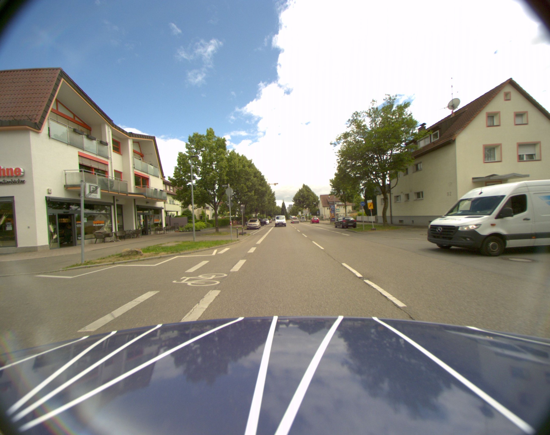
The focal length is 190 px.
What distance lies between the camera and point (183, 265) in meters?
7.42

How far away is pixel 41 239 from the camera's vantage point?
10.7 metres

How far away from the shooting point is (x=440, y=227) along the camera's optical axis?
750 cm

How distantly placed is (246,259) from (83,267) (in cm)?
603

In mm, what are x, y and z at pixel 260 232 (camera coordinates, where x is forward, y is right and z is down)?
(22734, -1871, 1487)

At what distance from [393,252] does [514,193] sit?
13.9ft

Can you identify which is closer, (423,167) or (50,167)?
(50,167)

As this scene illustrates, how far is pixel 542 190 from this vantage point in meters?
6.66

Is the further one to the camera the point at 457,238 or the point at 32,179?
the point at 32,179

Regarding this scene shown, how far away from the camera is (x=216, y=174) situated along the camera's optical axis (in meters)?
17.6

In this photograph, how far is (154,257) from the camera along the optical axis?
8.57 metres

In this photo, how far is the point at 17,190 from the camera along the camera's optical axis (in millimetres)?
10454

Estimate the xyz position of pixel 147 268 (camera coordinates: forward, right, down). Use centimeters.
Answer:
(708, -473, 179)

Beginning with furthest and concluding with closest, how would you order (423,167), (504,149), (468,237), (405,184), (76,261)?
(405,184) > (423,167) > (504,149) > (76,261) > (468,237)

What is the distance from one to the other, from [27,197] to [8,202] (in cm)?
92

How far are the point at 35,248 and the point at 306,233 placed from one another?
17.9 m

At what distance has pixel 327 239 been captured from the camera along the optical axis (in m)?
13.8

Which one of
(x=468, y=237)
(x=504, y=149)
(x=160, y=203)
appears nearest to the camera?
(x=468, y=237)

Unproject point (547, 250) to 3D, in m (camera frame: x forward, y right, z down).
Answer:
(7.64, 10.75, 1.22)

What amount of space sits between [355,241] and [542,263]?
7090mm

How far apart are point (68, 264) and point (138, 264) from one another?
3097mm

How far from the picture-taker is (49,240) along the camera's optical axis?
11.2m

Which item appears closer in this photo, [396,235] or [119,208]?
[396,235]
